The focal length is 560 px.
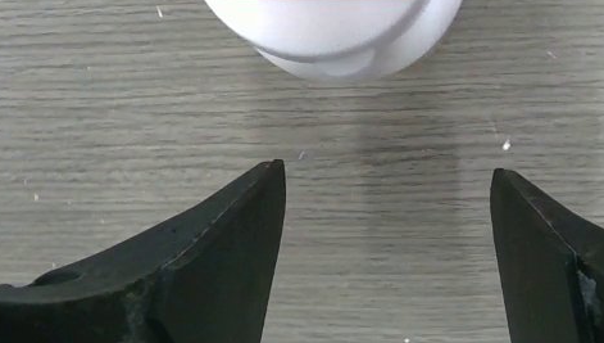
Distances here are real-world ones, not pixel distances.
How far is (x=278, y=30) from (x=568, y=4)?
0.415 ft

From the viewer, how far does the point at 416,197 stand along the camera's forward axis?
0.623ft

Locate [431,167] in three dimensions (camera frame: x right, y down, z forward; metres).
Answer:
(0.044, -0.001, 0.187)

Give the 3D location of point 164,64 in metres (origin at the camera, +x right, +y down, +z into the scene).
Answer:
(-0.047, -0.038, 0.202)

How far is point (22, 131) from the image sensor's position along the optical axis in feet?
0.722

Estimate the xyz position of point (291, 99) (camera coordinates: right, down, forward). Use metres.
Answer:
(-0.003, -0.025, 0.194)

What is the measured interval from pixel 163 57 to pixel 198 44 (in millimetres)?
13

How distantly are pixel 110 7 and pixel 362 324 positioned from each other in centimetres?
14.3

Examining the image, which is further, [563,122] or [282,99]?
[282,99]

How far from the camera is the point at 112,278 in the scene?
3.27 inches

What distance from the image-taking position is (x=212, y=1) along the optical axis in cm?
8.4

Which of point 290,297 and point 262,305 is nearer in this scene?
point 262,305

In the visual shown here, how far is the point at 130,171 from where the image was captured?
21.3 cm

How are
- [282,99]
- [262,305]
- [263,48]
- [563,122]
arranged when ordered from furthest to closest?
[282,99] > [563,122] > [262,305] > [263,48]

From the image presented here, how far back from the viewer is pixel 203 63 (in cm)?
19.9

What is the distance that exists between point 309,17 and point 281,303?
5.76 inches

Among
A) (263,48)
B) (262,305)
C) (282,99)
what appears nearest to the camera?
(263,48)

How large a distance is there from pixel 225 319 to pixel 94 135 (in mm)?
131

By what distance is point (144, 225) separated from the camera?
0.708ft

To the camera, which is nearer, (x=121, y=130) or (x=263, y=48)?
(x=263, y=48)

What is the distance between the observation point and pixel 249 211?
118 millimetres

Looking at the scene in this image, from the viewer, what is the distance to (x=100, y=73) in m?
0.208

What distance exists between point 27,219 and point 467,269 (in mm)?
163
